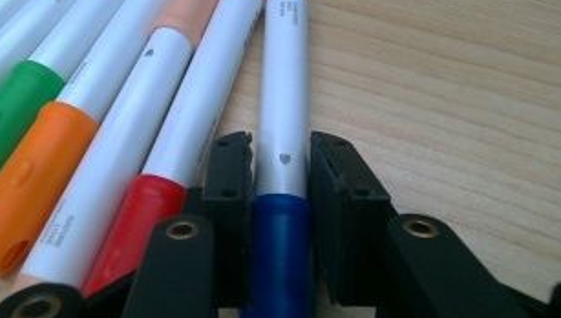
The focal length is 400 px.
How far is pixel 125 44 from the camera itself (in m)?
0.118

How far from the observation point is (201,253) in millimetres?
60

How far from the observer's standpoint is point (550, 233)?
0.382ft

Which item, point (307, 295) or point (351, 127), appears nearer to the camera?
point (307, 295)

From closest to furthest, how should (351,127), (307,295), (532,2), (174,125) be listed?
1. (307,295)
2. (174,125)
3. (351,127)
4. (532,2)

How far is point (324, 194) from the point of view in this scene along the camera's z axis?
0.083 meters

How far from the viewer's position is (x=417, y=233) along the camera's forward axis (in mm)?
70

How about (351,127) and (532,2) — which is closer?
(351,127)

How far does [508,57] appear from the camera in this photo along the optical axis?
0.485ft

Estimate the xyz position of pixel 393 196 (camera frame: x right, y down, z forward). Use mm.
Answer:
(32, 11, 118)

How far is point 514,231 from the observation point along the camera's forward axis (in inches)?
4.55

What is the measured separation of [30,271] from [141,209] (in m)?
0.028

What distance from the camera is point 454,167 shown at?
0.407ft

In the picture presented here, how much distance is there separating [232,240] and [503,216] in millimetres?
85

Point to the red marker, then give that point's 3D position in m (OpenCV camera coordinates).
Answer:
(185, 145), at (-0.025, -0.004, 0.103)

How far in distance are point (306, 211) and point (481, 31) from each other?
0.112 meters

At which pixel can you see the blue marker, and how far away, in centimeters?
(280, 145), 9.7 centimeters

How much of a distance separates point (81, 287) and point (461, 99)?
126 mm

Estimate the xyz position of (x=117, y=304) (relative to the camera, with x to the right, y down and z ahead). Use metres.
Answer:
(-0.026, 0.023, 0.061)
